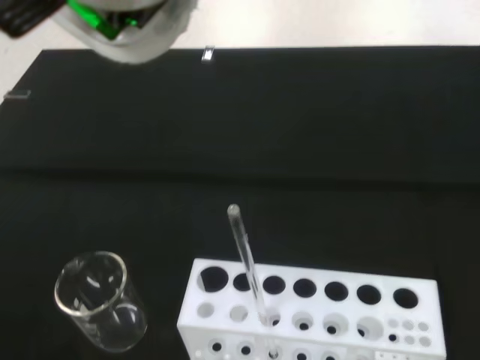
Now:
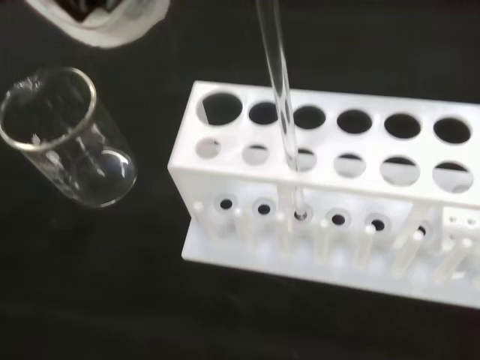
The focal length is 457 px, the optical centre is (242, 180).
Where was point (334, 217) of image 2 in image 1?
[298, 355]
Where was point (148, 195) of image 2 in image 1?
[156, 341]
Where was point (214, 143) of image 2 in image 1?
[209, 306]
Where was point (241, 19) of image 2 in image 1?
[225, 196]
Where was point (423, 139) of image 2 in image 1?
[350, 301]
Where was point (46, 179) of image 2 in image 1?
[76, 330]
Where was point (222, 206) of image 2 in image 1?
[214, 349]
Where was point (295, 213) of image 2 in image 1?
[269, 353]
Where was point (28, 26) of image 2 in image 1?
[61, 203]
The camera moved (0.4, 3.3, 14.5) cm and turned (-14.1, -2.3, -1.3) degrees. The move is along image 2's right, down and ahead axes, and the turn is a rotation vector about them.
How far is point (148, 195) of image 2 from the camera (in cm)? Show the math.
Same point in image 1: (156, 341)
Lens distortion: small
Without the rotation = (156, 341) rotated by (14.1, 2.3, 1.3) degrees = (177, 220)
Shift in x = 177 - 148 = 29 px
Pixels from centre = 177 - 242 = -65 px
Depth = (focal length * move right - pixels from centre * move ahead) / shift = (457 * 0.4 - (-65) * 14.5) / 29 = (182.8 - (-942.5)) / 29 = 1125.3 / 29 = 38.8 cm
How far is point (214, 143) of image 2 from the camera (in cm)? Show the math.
Same point in image 1: (209, 306)
Lens distortion: small
Without the rotation = (209, 306) rotated by (14.1, 2.3, 1.3) degrees = (227, 190)
Shift in y = 190 - 143 = 47 px
Pixels from centre = 190 - 180 = 10 px
Depth = (focal length * move down - pixels from centre * move ahead) / shift = (457 * 3.3 - 10 * 14.5) / 47 = (1508.1 - 145) / 47 = 1363.1 / 47 = 29.0 cm
